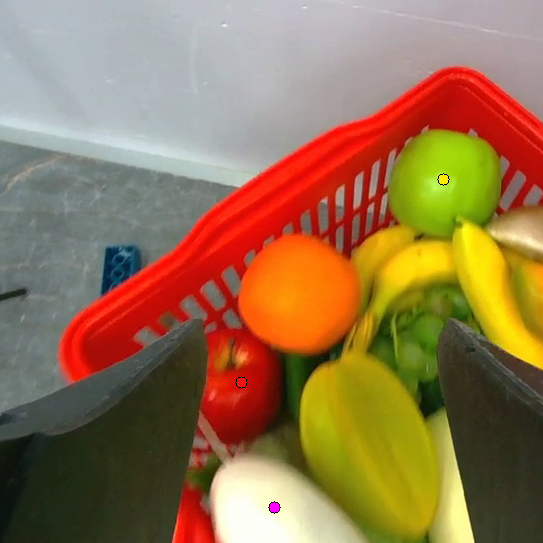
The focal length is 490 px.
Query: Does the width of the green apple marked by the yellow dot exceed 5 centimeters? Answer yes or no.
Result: Yes.
